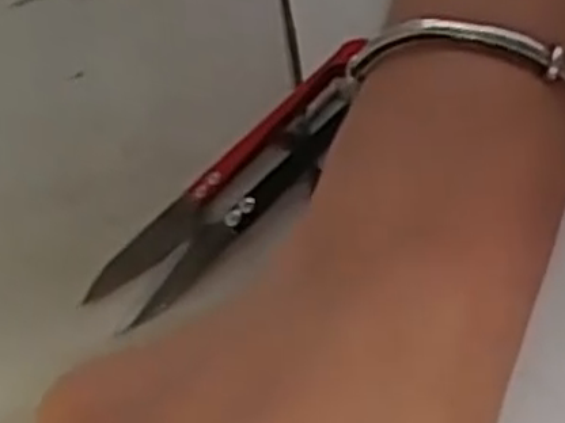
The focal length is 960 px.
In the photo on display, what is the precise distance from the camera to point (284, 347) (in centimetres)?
18.7

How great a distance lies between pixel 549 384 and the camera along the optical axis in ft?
0.79

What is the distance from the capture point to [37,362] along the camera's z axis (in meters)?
0.26

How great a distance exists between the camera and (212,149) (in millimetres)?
286

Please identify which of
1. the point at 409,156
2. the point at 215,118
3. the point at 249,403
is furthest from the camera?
the point at 215,118

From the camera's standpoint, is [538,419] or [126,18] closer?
[538,419]

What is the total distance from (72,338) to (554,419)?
0.13 meters

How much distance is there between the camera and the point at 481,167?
19.5 cm

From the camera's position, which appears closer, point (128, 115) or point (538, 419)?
point (538, 419)

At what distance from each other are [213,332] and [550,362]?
9.6cm

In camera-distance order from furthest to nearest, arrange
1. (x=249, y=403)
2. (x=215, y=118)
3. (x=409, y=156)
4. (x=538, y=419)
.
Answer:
(x=215, y=118), (x=538, y=419), (x=409, y=156), (x=249, y=403)

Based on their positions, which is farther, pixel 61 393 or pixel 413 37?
pixel 413 37

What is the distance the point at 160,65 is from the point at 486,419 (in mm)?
159

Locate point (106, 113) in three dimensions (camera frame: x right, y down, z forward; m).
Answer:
(-0.052, -0.029, 0.292)

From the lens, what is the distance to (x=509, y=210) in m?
0.19

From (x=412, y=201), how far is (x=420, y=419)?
4.4 cm

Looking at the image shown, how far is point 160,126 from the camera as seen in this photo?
0.954 ft

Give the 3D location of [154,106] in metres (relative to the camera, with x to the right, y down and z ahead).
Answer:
(-0.038, -0.032, 0.294)

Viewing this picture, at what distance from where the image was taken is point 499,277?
0.19 m

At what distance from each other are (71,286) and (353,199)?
100 mm

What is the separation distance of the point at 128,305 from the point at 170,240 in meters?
0.02

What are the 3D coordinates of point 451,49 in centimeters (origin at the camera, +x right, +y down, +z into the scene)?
(3.8, -3.6, 21.3)

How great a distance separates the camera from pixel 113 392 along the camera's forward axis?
187 mm
